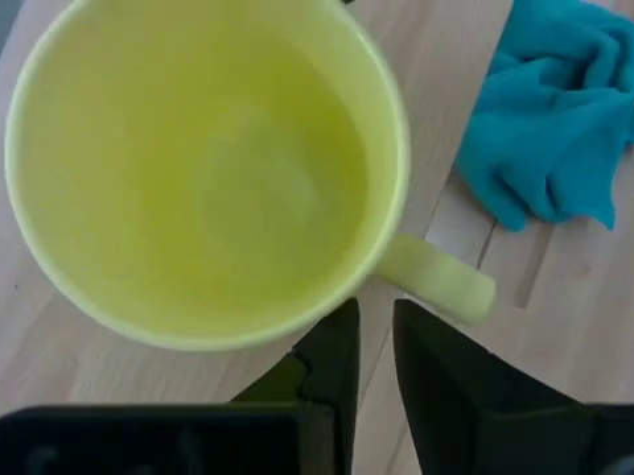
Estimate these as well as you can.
(1) How far laterally do the gripper fingers have to travel to be aligned with the teal cloth @ (562, 108), in centimetres? Round it. Write numbers in words.
Solution: Fourteen centimetres to the right
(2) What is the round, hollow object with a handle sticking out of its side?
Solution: A mug
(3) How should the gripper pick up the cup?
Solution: Close the jaws gently around its handle and keep the cup upright while lifting.
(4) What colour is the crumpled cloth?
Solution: Teal
(5) What is the forward (approach-axis) distance from the jaw tips to the teal cloth @ (562, 108), in centimetres? Round it. Write numbers in words.
Solution: Twenty centimetres
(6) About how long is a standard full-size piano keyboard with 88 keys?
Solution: A standard 88-key piano keyboard is about 1.2 metres long.
